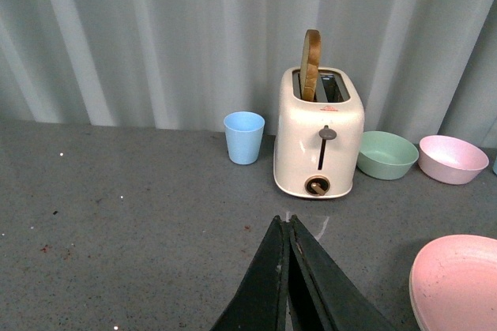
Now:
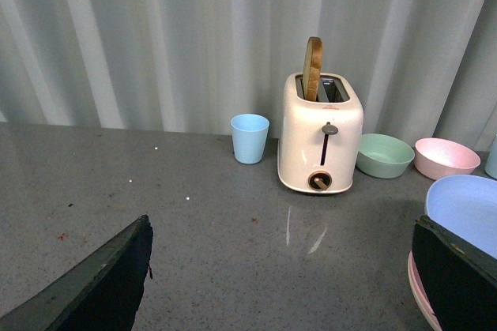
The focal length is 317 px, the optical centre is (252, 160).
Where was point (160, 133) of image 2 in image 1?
[151, 131]
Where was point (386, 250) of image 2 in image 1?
[387, 261]
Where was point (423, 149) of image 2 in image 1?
[428, 149]
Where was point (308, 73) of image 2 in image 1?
[305, 70]
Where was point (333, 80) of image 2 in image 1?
[332, 75]
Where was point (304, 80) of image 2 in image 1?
[301, 76]
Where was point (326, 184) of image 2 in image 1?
[324, 189]
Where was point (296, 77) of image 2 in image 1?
[293, 72]
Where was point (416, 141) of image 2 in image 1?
[421, 139]
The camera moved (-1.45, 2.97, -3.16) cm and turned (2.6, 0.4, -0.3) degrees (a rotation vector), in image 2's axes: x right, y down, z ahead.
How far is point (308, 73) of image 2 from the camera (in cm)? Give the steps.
Match in image 1: (305, 70)
Lens distortion: small
With the camera's turn undone = (305, 70) rotated by (-2.6, -0.4, 0.3) degrees = (303, 86)
Disparity in y = 86 − 73 = 13 px
Pixels from centre = 86 − 160 = -74 px
Depth = (focal length × move down − pixels from centre × move ahead) / disparity = (317 × 2.97 − (-74) × (-3.16)) / 13 = (941.49 − 233.84) / 13 = 707.65 / 13 = 54.4 cm
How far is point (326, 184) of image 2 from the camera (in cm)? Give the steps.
Match in image 1: (324, 189)
Lens distortion: small
With the camera's turn undone = (324, 189) rotated by (-2.6, -0.4, 0.3) degrees = (322, 204)
Disparity in y = 204 − 184 = 20 px
Pixels from centre = 204 − 160 = 44 px
Depth = (focal length × move down − pixels from centre × move ahead) / disparity = (317 × 2.97 − 44 × (-3.16)) / 20 = (941.49 − (-139.04)) / 20 = 1080.53 / 20 = 54.0 cm
